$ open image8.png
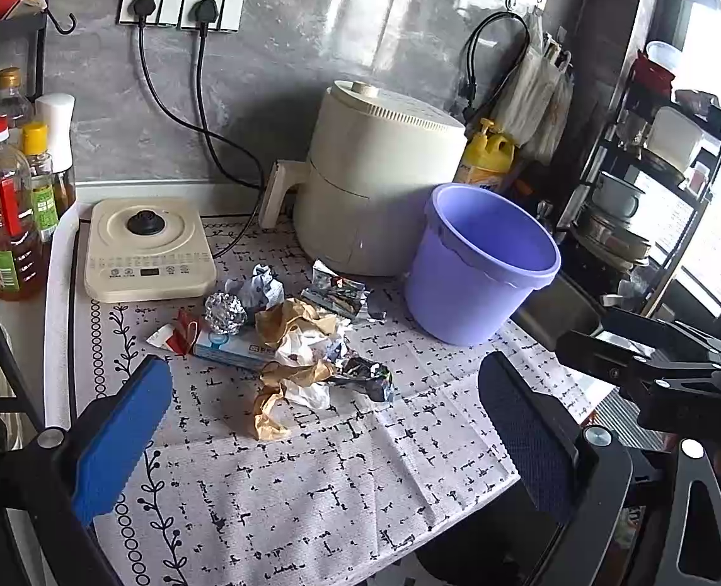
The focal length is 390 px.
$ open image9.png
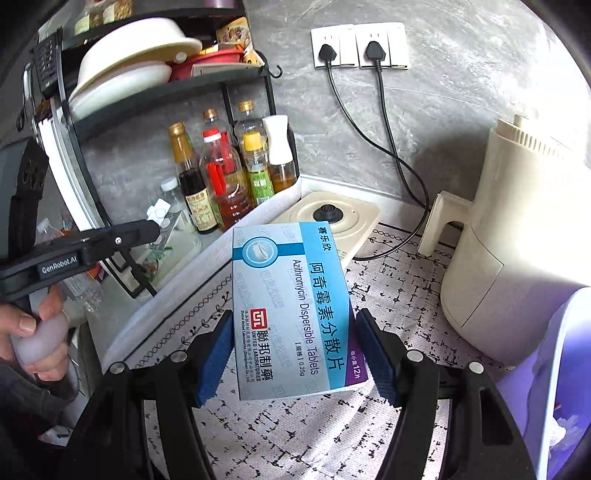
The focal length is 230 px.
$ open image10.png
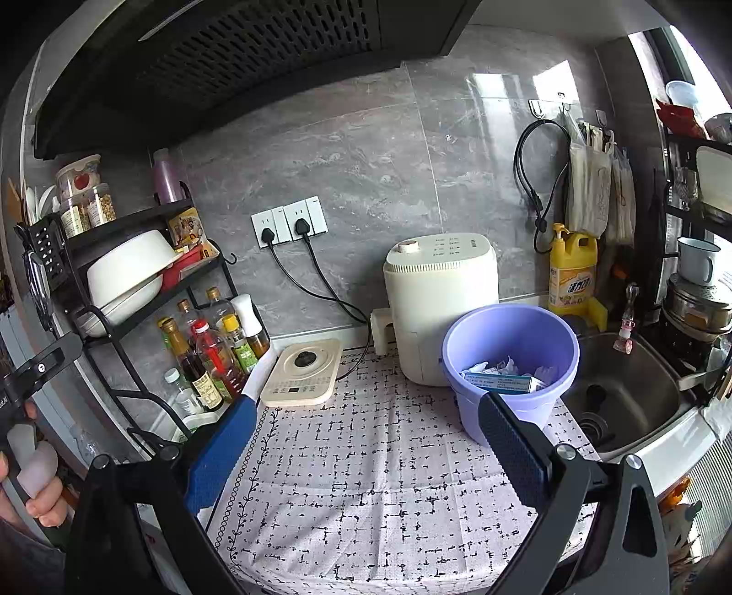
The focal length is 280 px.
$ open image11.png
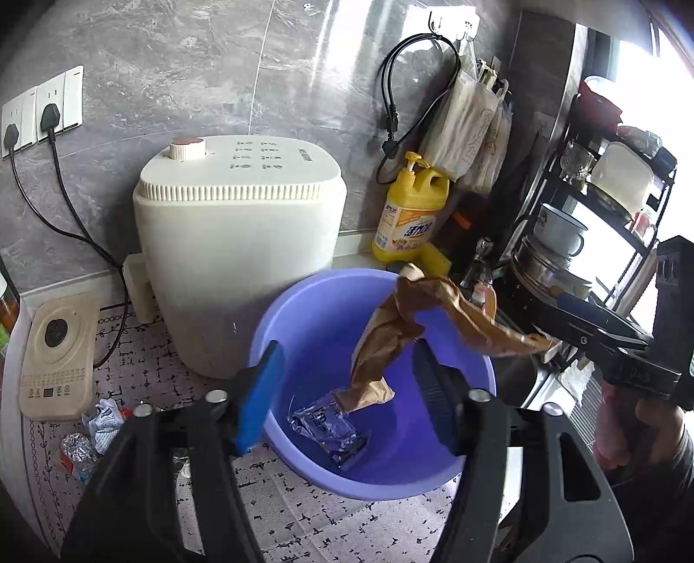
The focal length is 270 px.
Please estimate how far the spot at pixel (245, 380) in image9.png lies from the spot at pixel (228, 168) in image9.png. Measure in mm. Approx. 378 mm
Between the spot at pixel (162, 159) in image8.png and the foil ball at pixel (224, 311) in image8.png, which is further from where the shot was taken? The spot at pixel (162, 159) in image8.png
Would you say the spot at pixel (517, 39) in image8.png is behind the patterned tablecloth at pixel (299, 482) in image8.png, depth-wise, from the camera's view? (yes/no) Yes
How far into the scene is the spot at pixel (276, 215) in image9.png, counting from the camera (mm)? Approx. 488 mm
